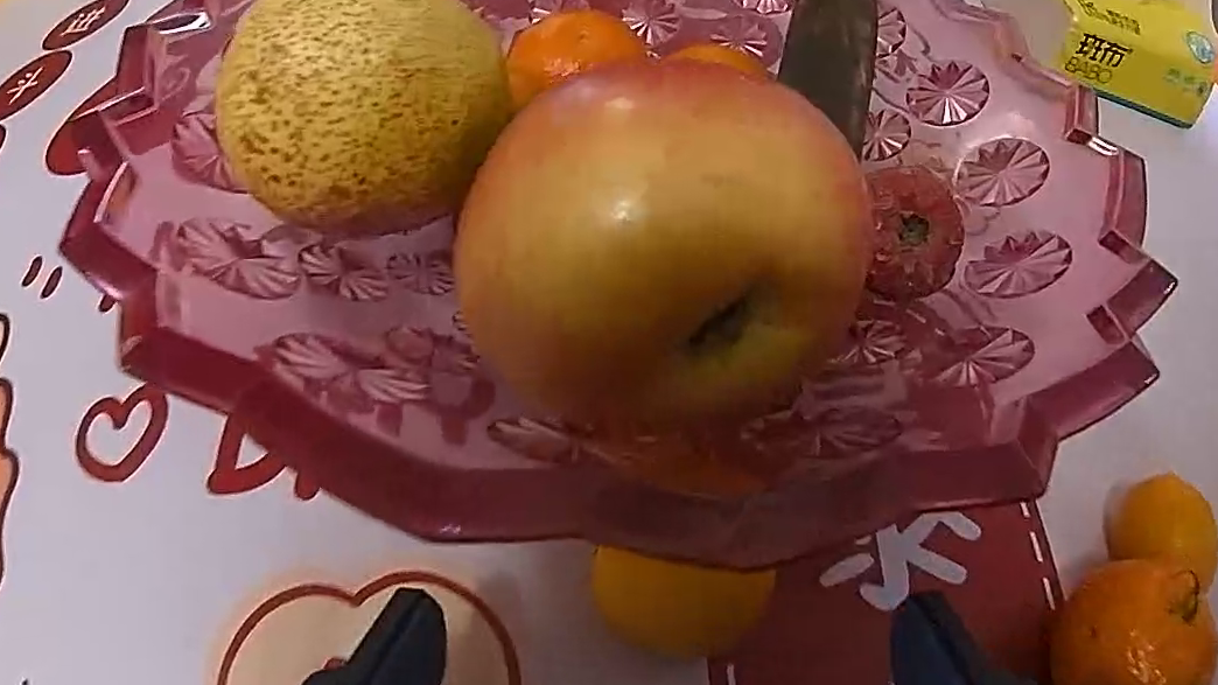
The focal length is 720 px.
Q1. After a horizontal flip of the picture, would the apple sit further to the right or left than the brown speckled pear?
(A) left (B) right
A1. A

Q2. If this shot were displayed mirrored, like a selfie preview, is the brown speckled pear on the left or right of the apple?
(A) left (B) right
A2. B

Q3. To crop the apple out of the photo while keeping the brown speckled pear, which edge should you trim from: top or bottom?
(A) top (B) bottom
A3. B

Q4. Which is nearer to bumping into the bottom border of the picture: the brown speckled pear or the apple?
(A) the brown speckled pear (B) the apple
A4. B

